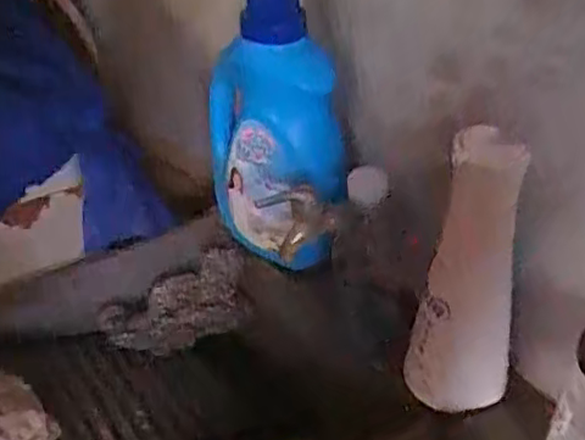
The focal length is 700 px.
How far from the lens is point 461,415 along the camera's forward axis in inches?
22.67

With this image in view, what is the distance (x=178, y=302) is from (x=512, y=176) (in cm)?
42.4

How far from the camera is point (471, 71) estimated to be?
551 millimetres

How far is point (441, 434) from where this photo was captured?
1.871 feet

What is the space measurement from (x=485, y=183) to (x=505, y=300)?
0.362 feet

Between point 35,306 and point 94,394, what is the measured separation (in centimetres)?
11.4

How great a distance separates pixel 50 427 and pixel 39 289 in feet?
0.576

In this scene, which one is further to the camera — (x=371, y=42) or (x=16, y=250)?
(x=16, y=250)

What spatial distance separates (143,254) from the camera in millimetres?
780

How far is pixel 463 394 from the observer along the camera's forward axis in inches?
22.69

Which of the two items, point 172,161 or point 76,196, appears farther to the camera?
point 172,161

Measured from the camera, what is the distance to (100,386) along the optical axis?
2.471 ft

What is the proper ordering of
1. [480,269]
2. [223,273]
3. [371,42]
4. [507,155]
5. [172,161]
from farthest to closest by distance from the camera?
[172,161] → [223,273] → [371,42] → [480,269] → [507,155]

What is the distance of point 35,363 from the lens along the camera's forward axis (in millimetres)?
734

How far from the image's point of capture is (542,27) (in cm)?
51.3

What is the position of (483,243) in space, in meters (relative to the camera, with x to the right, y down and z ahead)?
(0.140, 0.017, 0.520)

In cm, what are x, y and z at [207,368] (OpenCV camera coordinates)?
(-9.7, 17.1, 79.7)

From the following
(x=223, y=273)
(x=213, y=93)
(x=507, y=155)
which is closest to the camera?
(x=507, y=155)

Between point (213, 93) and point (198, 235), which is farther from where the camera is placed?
point (198, 235)

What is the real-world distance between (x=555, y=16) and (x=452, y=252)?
181mm

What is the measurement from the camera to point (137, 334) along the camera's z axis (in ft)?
2.522

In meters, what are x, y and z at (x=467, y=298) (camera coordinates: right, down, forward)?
(0.135, 0.060, 0.546)

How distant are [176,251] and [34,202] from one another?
0.161 meters
